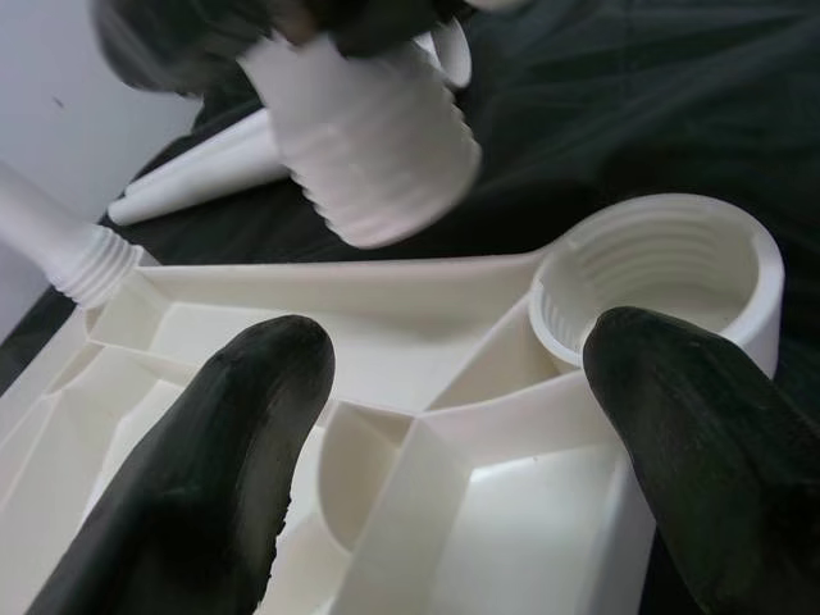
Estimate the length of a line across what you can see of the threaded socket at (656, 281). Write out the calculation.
True span: about 5.2 cm
Edges: (537, 276), (784, 288)
Apparent span = sqrt((784 - 537)^2 + (288 - 276)^2) = 247 px
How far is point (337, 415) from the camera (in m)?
0.137
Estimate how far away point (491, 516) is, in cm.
12.3
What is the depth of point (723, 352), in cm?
6.9
